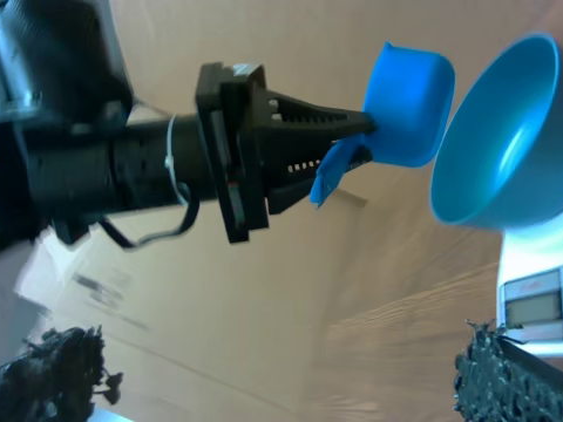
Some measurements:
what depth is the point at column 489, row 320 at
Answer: ~35.3cm
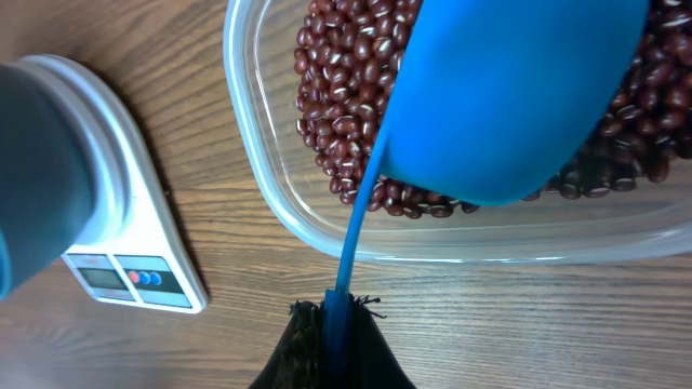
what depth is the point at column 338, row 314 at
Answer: ~7.9cm
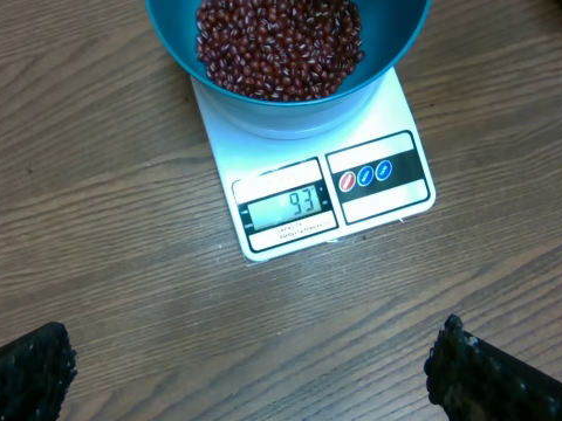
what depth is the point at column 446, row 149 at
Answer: ~31.3cm
